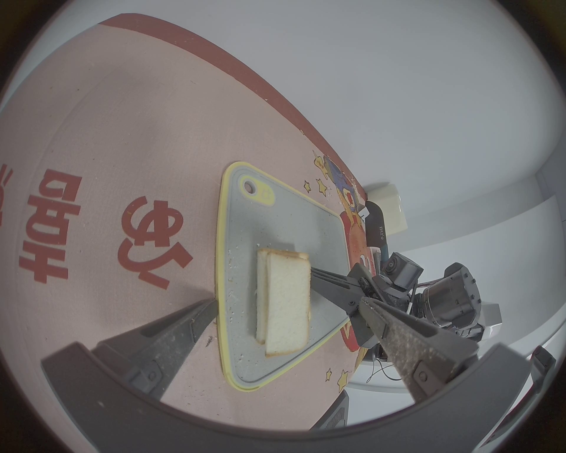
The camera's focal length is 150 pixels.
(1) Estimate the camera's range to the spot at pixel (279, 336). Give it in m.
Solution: 0.101 m.
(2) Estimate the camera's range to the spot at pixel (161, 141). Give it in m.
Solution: 0.088 m.
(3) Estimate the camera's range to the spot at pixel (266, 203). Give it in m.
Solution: 0.154 m.
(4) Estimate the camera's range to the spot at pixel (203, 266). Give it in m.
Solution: 0.094 m.
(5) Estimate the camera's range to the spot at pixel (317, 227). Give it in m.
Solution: 0.219 m.
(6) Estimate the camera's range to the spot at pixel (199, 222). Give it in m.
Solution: 0.100 m.
